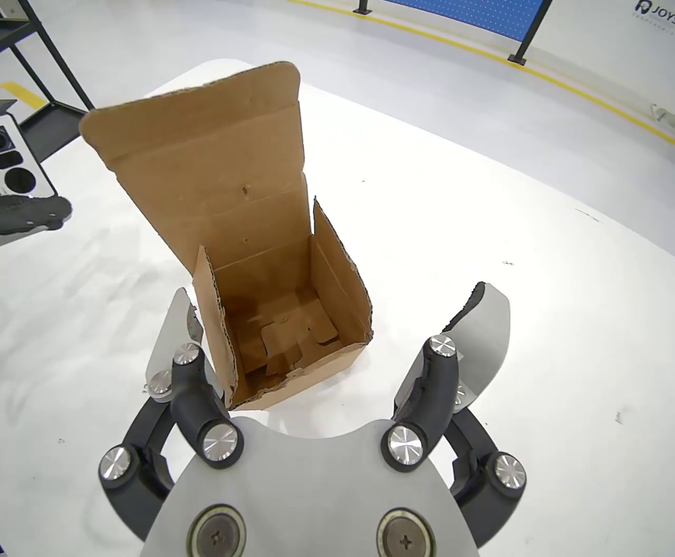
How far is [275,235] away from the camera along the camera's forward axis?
176 millimetres

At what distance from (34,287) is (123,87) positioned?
84.02 inches

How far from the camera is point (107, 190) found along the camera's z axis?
0.294 meters

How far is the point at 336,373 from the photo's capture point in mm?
201

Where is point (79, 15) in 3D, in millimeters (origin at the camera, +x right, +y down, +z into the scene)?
(-2347, -2488, 2162)

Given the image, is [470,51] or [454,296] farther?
[470,51]

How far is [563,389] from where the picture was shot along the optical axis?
19.3 cm

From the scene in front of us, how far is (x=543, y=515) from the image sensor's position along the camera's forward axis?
15.4 cm

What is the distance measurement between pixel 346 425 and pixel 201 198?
0.185 meters

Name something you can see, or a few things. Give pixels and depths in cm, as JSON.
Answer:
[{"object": "white bench", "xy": [449, 210], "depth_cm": 28.2}, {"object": "brown carton", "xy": [211, 174], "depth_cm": 12.9}]

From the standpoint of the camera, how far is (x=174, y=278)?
0.803 feet

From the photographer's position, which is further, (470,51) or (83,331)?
(470,51)

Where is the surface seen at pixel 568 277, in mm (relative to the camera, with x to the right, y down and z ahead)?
(255, 10, 240)

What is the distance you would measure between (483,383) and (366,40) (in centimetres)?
264.9

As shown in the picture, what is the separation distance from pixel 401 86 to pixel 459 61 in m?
0.636

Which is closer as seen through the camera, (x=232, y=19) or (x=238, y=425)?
(x=238, y=425)

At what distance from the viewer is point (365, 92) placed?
5.243 feet

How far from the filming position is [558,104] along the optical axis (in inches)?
60.23
